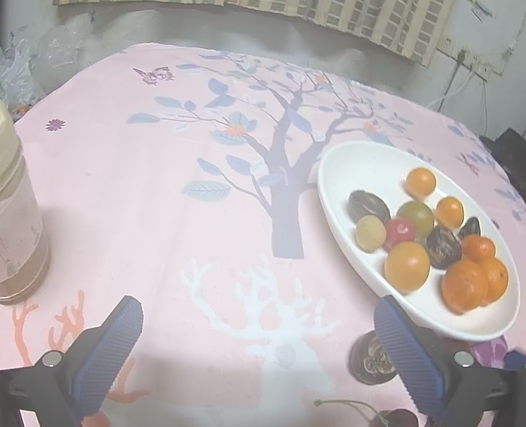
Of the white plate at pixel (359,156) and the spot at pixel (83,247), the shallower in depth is the spot at pixel (83,247).
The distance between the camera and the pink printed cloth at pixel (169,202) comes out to 22cm.
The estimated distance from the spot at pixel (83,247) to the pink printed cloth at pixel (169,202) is 8cm.
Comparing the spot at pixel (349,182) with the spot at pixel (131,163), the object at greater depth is the spot at pixel (349,182).
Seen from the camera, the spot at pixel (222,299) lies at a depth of 18cm.
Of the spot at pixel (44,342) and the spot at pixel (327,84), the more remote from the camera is the spot at pixel (327,84).
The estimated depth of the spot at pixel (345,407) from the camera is 14cm.
